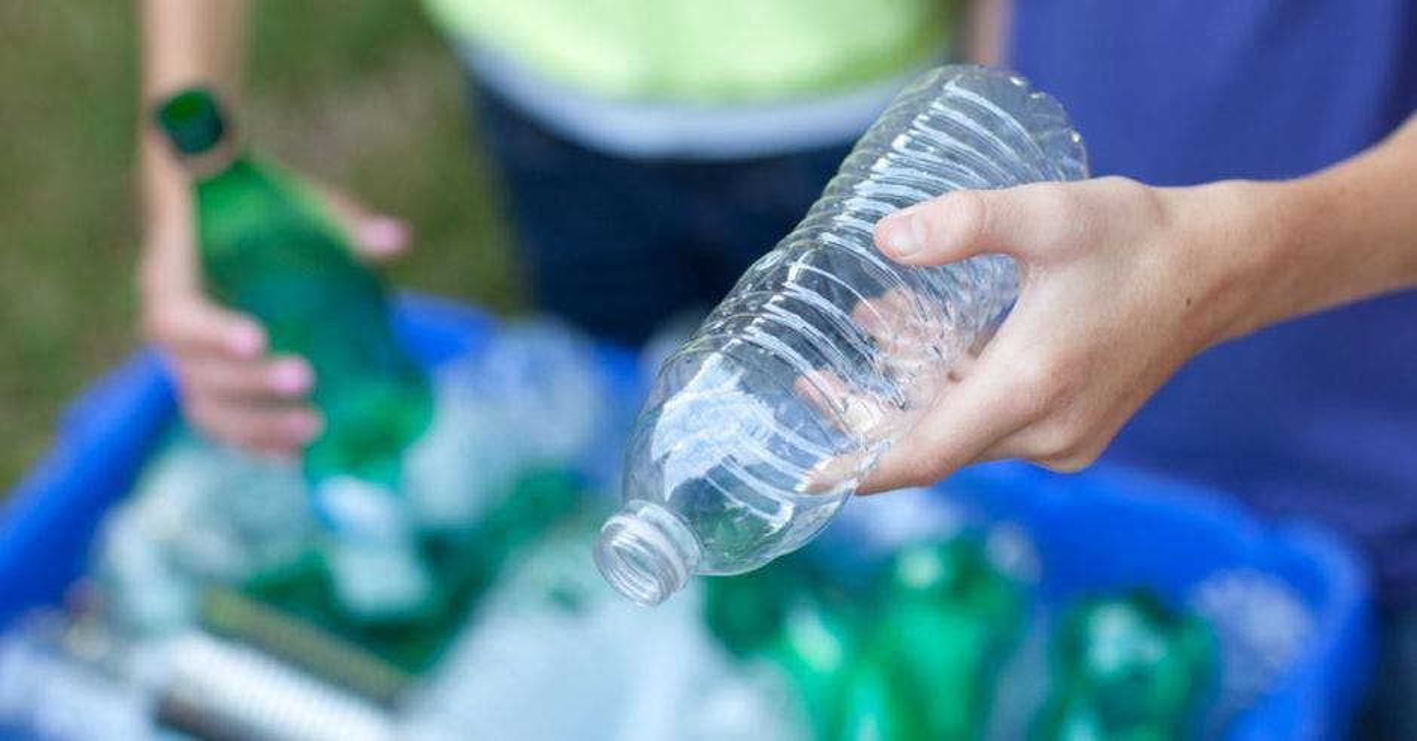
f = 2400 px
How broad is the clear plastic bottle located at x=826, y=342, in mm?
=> About 61 millimetres, judging by the image.
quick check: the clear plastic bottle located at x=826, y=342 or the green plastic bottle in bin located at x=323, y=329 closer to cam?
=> The clear plastic bottle is closer to the camera.
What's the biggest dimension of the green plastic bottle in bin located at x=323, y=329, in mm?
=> 229 millimetres end to end.
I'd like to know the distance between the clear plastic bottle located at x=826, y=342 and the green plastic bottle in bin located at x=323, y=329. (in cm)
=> I'd say 38.9 centimetres.
